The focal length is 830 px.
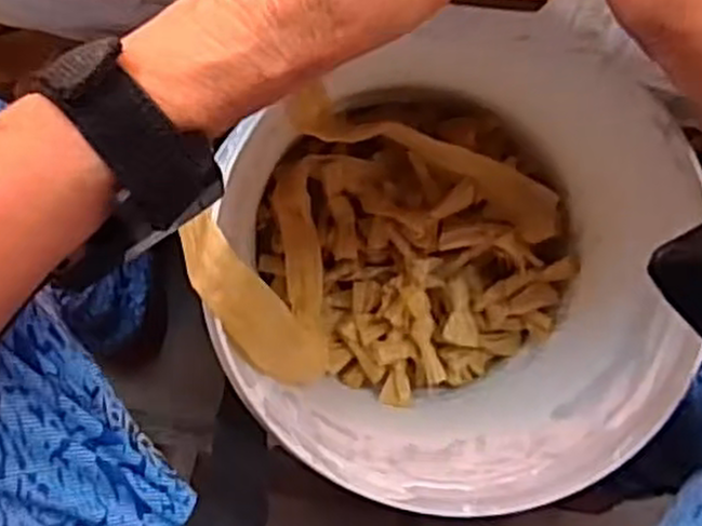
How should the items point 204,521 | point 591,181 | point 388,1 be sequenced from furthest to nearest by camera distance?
1. point 591,181
2. point 204,521
3. point 388,1

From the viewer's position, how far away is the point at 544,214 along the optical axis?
617 millimetres

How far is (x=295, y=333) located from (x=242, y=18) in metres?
0.278

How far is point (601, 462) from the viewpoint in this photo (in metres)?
0.462

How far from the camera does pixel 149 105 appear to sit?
0.731ft

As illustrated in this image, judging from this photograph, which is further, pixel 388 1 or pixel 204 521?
pixel 204 521

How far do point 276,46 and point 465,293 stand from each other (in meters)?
0.409

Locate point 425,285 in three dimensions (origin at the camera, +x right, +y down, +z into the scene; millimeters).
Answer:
(49, 14, 607)

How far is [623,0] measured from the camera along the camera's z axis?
243mm

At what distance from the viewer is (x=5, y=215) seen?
0.218 meters

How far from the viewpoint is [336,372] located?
0.641 m

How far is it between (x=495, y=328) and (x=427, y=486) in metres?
0.191

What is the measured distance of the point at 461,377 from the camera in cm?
64.4

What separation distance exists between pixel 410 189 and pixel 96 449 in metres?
0.362

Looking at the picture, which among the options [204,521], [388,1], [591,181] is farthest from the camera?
[591,181]

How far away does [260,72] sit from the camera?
23.1cm

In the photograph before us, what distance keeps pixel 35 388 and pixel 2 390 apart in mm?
11

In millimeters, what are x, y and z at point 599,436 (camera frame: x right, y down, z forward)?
(129, 91, 481)

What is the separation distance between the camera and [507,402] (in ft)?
1.951

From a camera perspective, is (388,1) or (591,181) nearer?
(388,1)

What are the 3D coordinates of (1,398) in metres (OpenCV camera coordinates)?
(-0.125, 0.048, 0.285)

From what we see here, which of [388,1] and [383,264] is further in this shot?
[383,264]

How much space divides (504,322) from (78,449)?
0.397m
